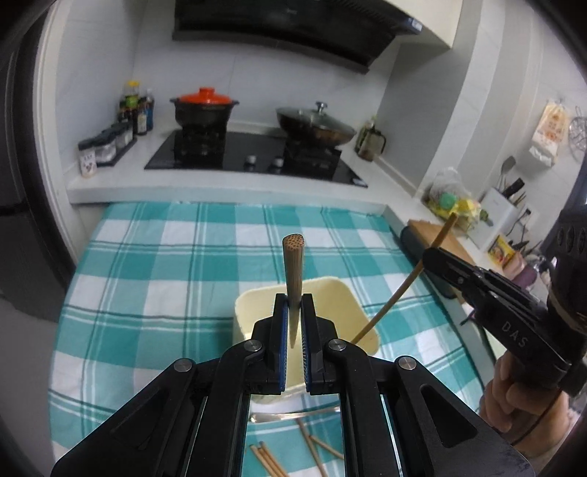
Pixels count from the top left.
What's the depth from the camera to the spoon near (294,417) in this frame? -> about 25.3 cm
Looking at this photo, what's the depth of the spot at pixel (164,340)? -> about 28.7 cm
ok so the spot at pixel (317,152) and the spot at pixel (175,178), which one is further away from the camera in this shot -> the spot at pixel (317,152)
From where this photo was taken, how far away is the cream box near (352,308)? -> about 29.1 cm
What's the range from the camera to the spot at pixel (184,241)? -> about 44.8 cm
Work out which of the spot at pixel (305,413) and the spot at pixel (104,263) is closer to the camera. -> the spot at pixel (305,413)
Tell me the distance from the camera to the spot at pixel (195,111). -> about 57.6 cm
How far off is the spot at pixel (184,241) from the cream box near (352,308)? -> about 36.1 cm
